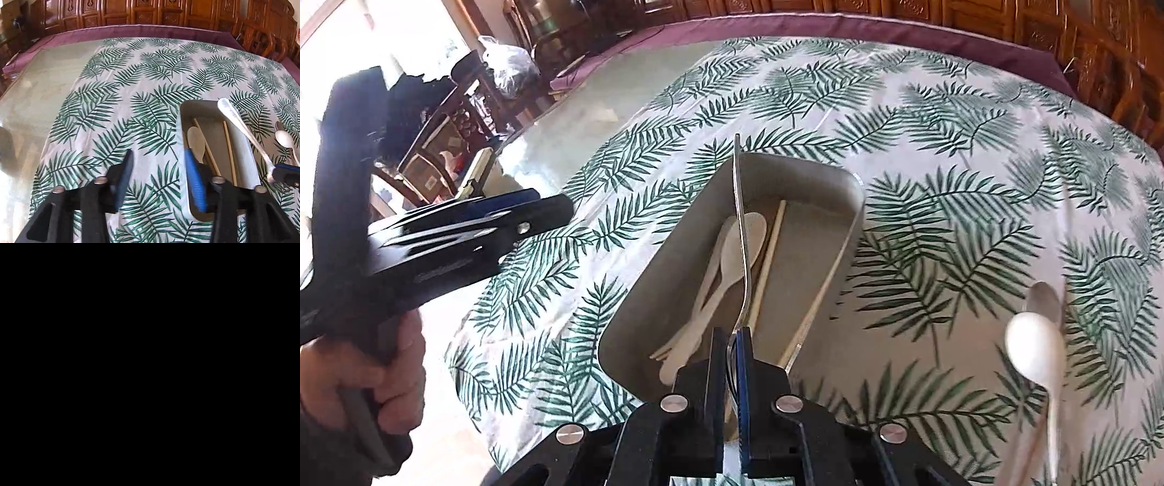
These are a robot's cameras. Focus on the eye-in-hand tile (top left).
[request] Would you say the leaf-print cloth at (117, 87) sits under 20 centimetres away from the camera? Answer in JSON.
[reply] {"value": false}
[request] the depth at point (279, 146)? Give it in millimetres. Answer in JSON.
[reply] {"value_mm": 255}
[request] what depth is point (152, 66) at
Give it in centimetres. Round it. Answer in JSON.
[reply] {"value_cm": 42}
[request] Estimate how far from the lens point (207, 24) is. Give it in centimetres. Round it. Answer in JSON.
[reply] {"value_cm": 97}
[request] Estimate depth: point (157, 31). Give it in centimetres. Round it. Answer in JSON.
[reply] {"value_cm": 89}
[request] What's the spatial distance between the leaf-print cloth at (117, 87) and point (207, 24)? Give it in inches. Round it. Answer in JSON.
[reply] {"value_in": 43}
